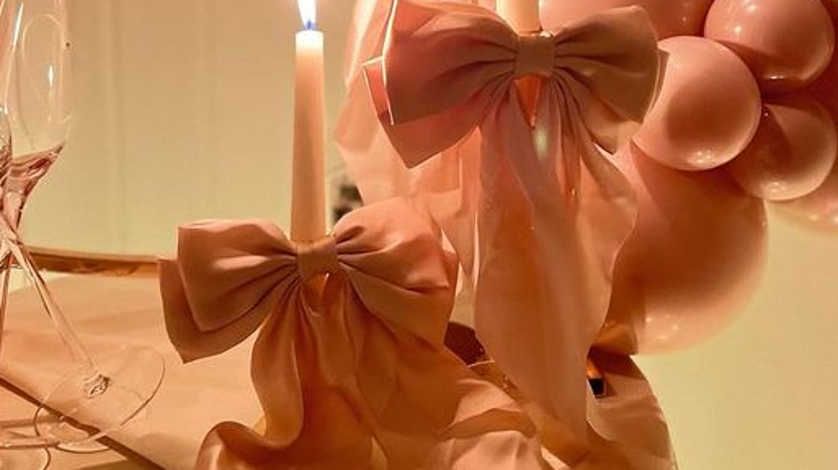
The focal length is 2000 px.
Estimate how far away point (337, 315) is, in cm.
108.4
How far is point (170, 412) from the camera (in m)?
1.160
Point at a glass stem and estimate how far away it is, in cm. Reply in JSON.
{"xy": [40, 286], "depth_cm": 118.1}
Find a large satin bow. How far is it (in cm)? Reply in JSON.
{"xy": [526, 168], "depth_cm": 106.4}
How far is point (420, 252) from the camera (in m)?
1.096
